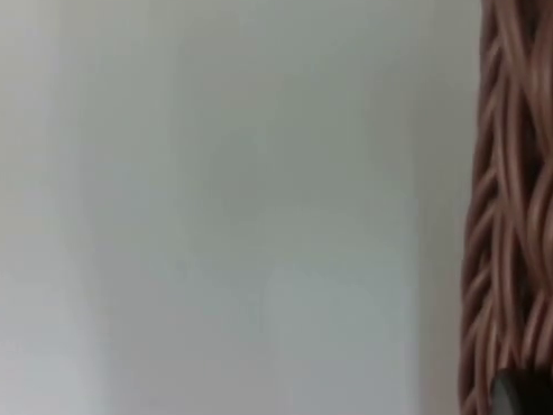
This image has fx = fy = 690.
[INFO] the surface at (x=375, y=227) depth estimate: 21.7 centimetres
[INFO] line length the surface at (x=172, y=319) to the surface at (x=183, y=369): 1.6 centimetres
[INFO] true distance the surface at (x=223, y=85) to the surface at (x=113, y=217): 4.8 centimetres
